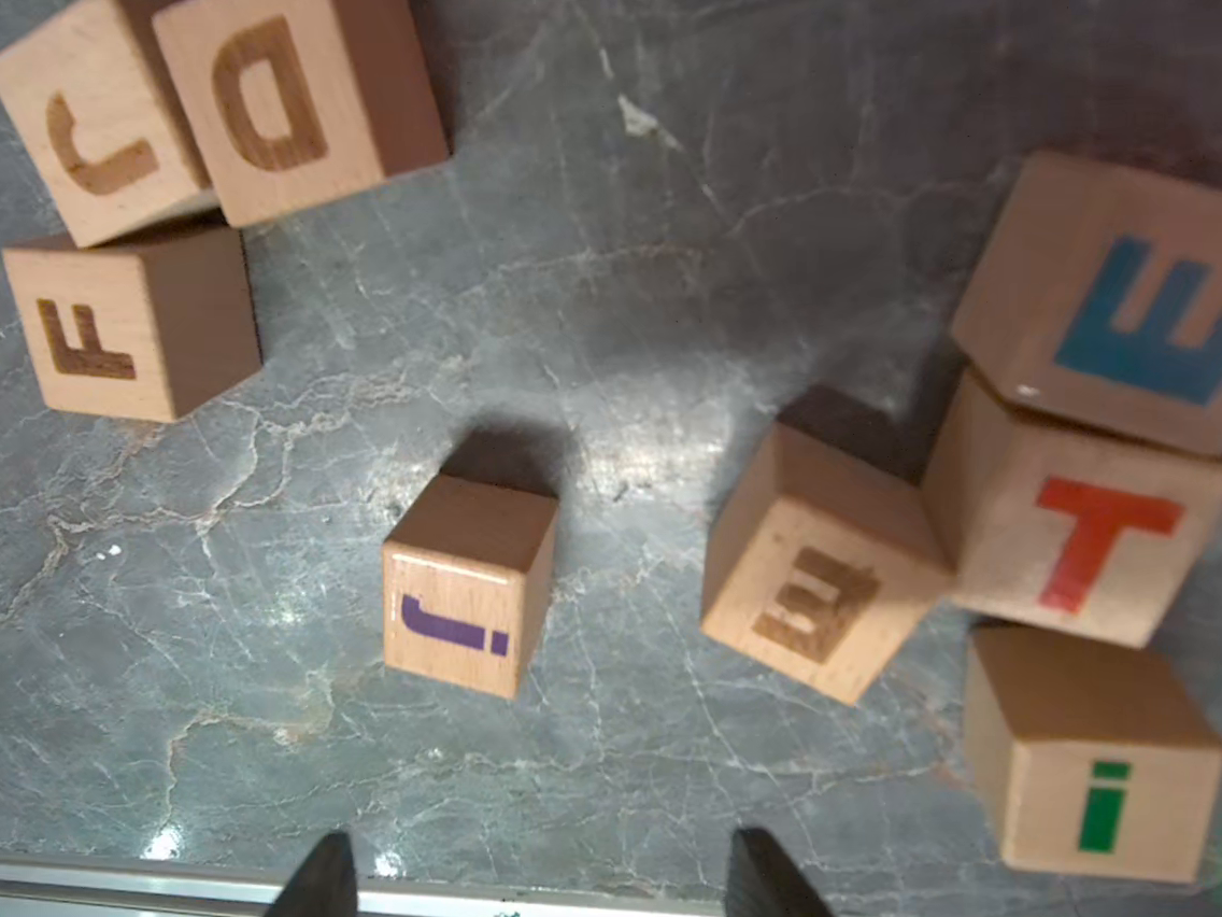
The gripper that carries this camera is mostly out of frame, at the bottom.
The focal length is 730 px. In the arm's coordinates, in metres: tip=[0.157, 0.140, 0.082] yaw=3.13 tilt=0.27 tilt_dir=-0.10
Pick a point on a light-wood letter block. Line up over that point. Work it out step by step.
Light-wood letter block: at (294, 48)
Going straight down, the gripper lands at: (631, 563)
Error right in the picture ≈ -0.050 m
Error up in the picture ≈ 0.093 m
Picture right, in the arm's axes = (cos(yaw), sin(yaw)) = (cos(3.13), sin(3.13)) = (-1.000, 0.012)
Picture up, in the arm's axes = (-sin(yaw), cos(yaw)) = (-0.012, -1.000)
Move = error right · picture right + error up · picture up = -0.050 · (-1.000, 0.012) + 0.093 · (-0.012, -1.000) = (0.049, -0.094) m
Goal = tip + move = (0.157, 0.140) + (0.049, -0.094) = (0.206, 0.046) m
Distance to move = √(0.049² + (-0.094)²) = 0.106 m
Lined up before the move (within 0.02 m)? 0.106 ≥ 0.02, so no
